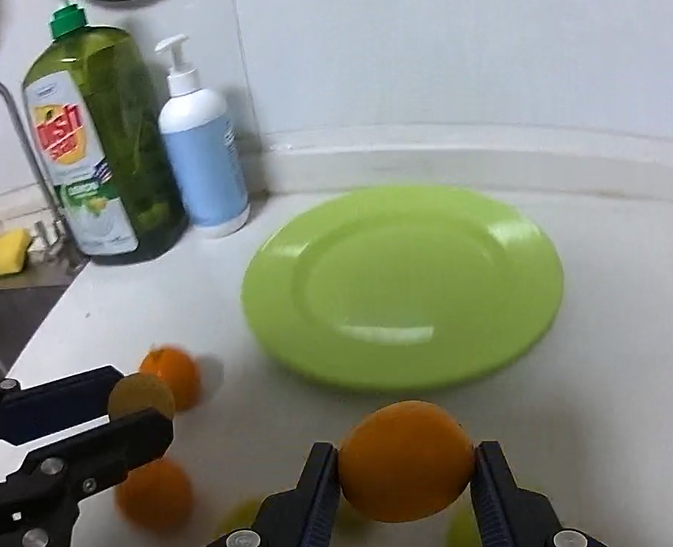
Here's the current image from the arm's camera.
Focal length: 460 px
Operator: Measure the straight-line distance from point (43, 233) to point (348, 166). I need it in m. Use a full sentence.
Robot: The direct distance between point (43, 233) and point (348, 166) works out to 0.331 meters.
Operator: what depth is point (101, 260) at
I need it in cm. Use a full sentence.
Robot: Relative to the camera, point (101, 260) sits at a depth of 42.3 centimeters.
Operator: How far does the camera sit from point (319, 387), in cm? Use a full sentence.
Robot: From the lens, point (319, 387) is about 26.4 centimeters away.
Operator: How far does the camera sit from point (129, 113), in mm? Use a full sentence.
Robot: In this image, the depth of point (129, 113) is roughly 349 millimeters.
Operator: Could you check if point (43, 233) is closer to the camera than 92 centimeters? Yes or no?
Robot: yes
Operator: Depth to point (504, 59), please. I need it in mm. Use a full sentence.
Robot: Looking through the camera, point (504, 59) is about 356 millimeters away.
